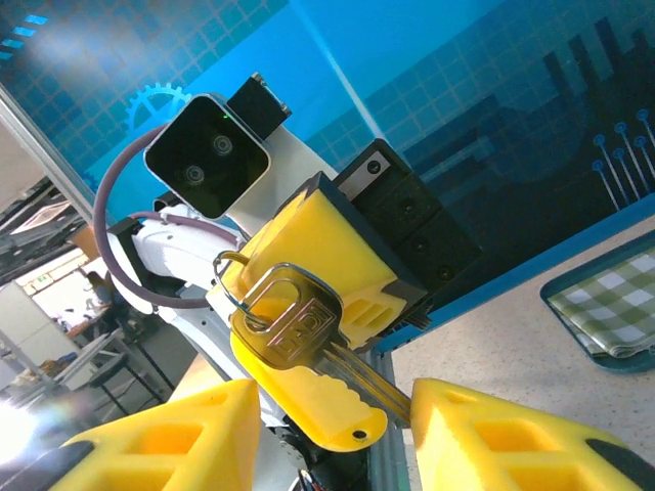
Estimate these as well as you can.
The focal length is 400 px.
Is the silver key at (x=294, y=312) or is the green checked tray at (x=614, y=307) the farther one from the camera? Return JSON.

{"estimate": "green checked tray"}

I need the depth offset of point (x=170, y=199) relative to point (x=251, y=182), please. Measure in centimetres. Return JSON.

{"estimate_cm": 23.6}

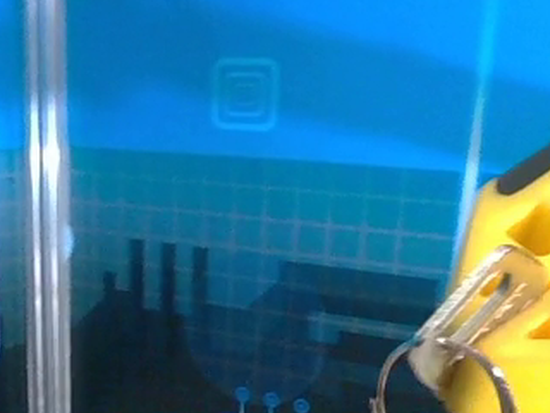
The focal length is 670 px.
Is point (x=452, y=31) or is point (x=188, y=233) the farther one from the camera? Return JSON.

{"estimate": "point (x=188, y=233)"}

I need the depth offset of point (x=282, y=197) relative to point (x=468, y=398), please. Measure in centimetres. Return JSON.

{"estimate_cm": 63.2}

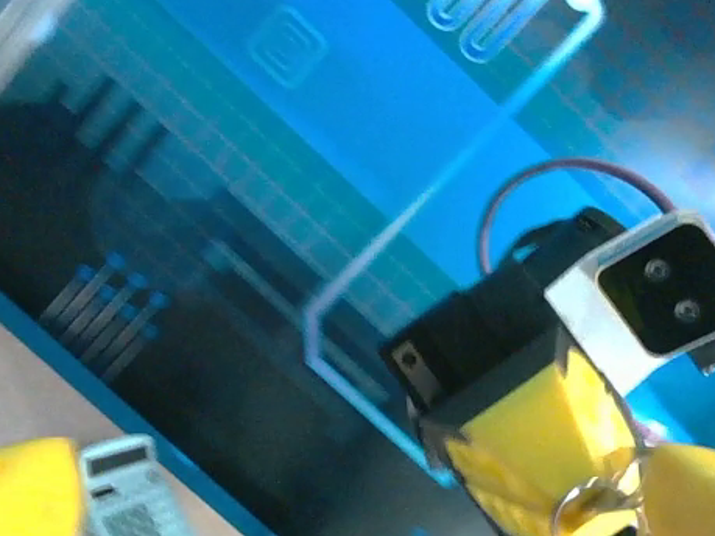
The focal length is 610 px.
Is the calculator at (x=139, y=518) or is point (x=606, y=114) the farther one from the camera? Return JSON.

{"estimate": "point (x=606, y=114)"}

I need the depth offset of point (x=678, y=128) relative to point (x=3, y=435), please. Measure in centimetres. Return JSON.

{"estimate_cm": 12.9}

